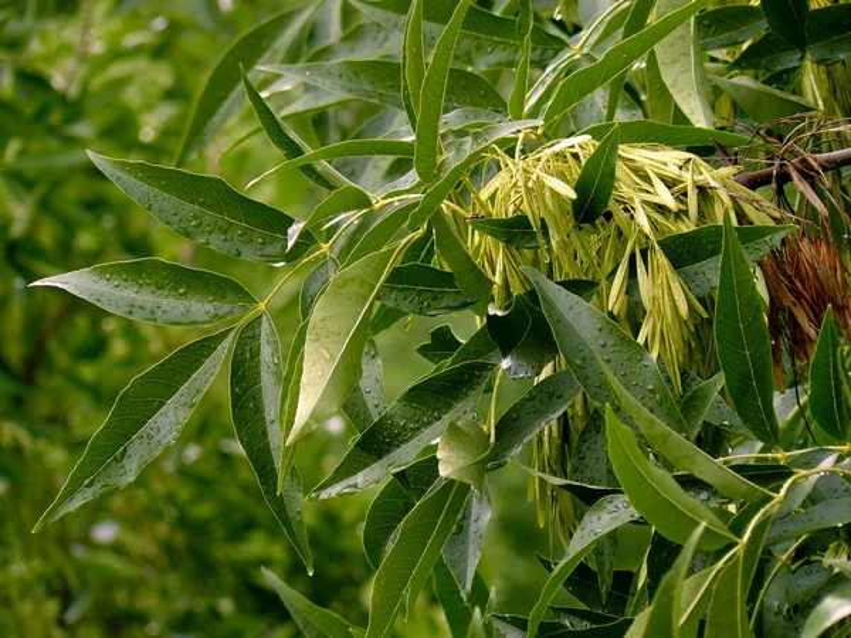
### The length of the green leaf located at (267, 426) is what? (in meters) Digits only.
0.094

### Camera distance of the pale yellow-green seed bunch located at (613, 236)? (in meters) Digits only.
0.590

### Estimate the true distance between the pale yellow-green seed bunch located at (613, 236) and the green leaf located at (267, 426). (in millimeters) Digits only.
144

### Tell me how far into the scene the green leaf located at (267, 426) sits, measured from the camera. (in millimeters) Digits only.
607

